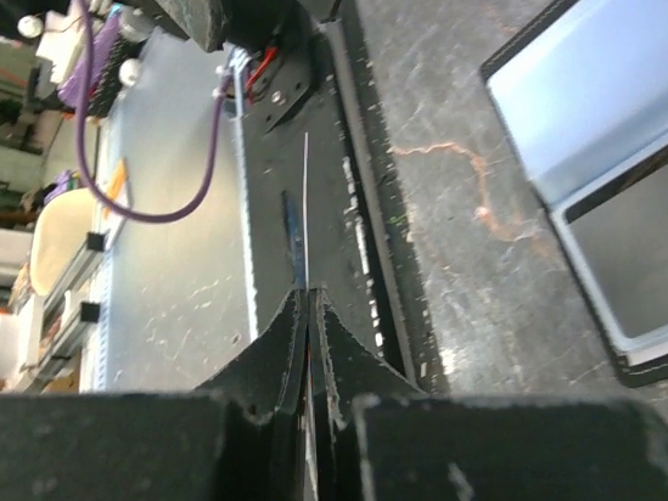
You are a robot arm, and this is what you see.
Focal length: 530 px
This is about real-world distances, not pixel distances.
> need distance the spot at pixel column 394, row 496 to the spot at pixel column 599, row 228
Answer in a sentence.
It's about 19.1 centimeters.
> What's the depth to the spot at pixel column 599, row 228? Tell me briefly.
Close to 19.5 centimeters.
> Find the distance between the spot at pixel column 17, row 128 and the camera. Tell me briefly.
435.0 centimeters, roughly.
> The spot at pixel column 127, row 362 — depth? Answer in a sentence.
That's 58.0 centimeters.
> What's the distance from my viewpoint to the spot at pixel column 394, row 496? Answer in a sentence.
It's roughly 3.0 centimeters from the lens.
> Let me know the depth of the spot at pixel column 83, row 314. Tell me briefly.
Estimated at 68.9 centimeters.
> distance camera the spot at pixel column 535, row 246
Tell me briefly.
About 22.2 centimeters from the camera.
